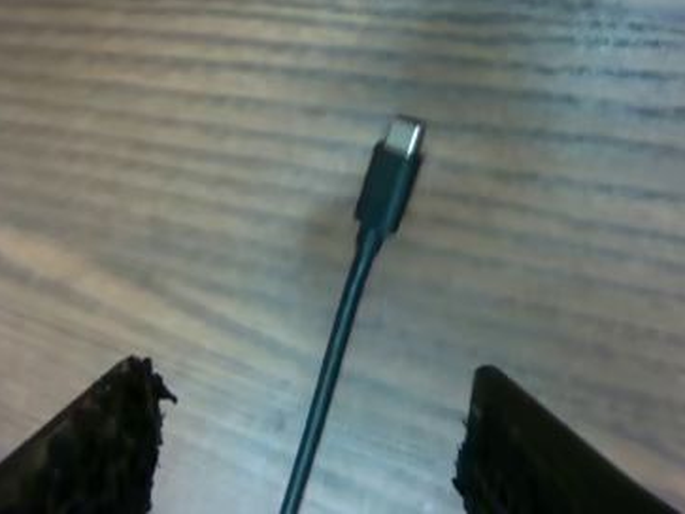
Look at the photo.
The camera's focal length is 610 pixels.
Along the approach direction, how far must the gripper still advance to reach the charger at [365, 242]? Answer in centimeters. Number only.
6.3

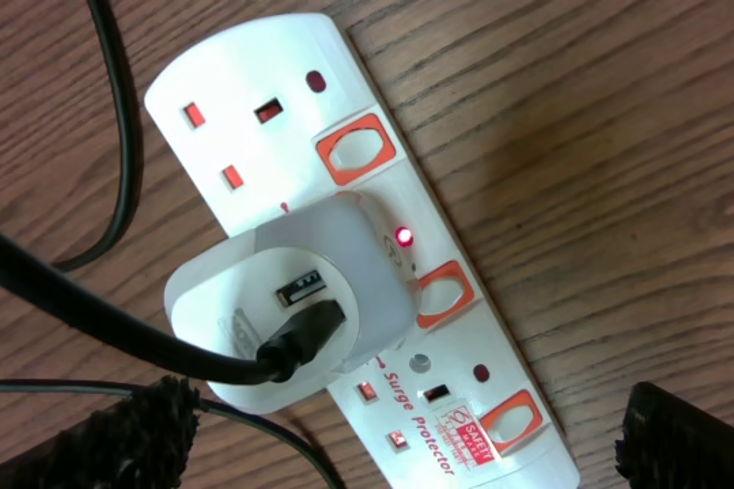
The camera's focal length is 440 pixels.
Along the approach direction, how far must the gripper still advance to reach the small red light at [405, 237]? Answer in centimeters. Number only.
5.9

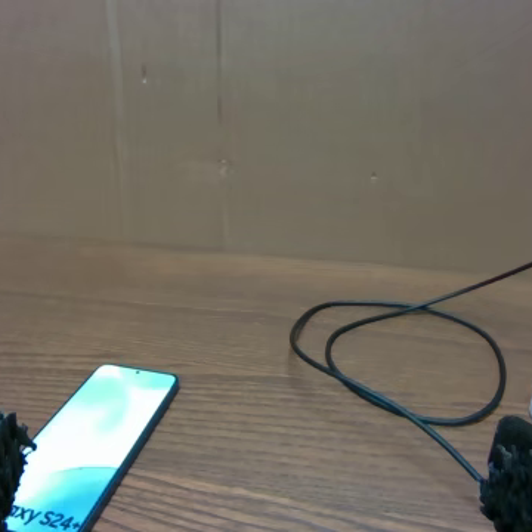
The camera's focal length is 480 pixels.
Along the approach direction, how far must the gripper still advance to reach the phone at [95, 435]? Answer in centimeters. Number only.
18.9

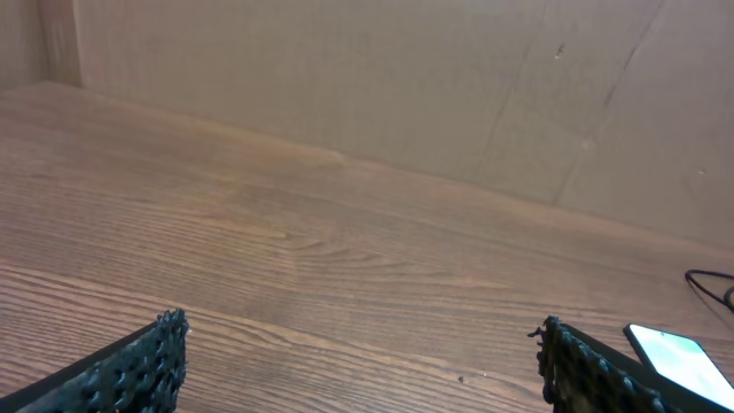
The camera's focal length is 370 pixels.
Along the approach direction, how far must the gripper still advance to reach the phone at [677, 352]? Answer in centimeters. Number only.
18.8

